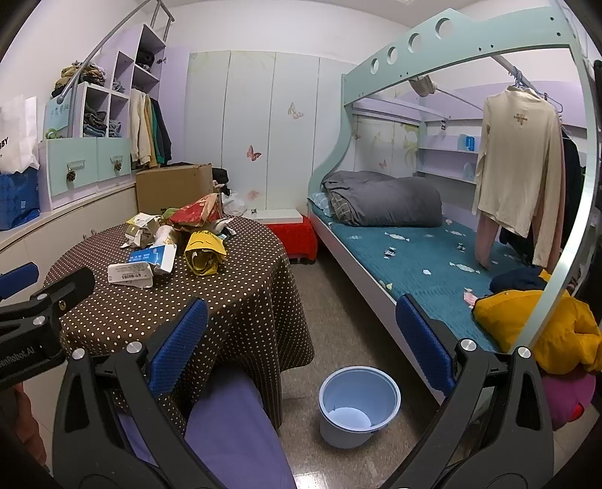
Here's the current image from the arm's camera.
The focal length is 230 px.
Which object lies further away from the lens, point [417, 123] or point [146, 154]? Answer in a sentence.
From the camera's viewpoint, the farther of point [417, 123] and point [146, 154] is point [417, 123].

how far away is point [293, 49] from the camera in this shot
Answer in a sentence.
From the viewpoint of this photo, point [293, 49] is 5.2 feet away.

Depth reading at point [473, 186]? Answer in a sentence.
The distance between the lens and point [473, 186] is 4.9 feet.

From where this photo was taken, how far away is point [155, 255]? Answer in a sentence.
Point [155, 255] appears at a camera distance of 1.1 feet.

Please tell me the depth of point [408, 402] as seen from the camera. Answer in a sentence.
The range from the camera to point [408, 402] is 2.3 feet.

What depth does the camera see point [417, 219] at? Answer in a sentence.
Relative to the camera, point [417, 219] sits at a depth of 5.0 feet.

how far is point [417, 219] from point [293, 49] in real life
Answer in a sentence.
A string stretched from point [293, 49] to point [417, 219] would measure 5.8 feet.

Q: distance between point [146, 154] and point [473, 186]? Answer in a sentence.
The distance from point [146, 154] to point [473, 186] is 8.0 feet.

